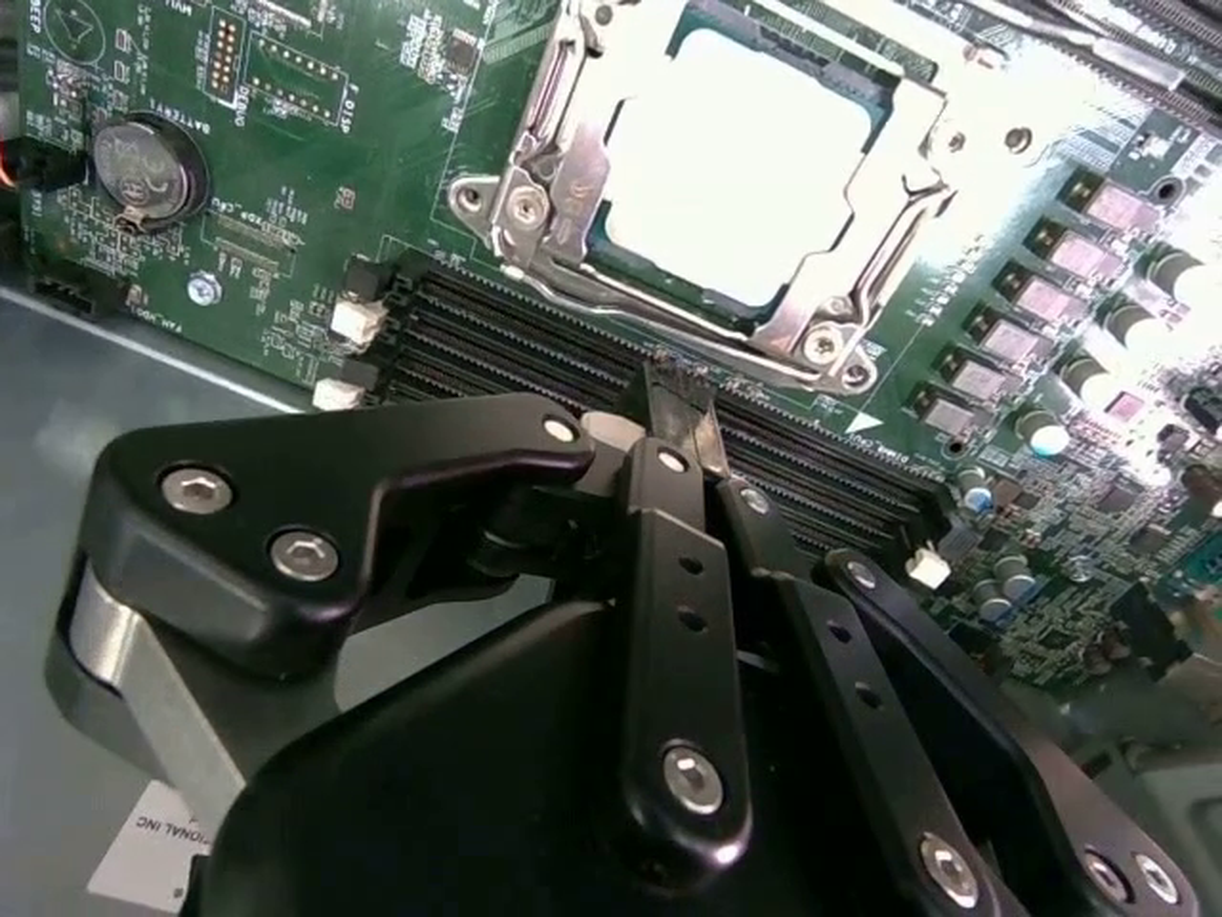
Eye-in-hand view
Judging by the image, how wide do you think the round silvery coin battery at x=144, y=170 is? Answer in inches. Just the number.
0.9
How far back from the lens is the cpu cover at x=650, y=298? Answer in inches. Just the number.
6.4
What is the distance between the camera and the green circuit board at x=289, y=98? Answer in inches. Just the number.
6.0
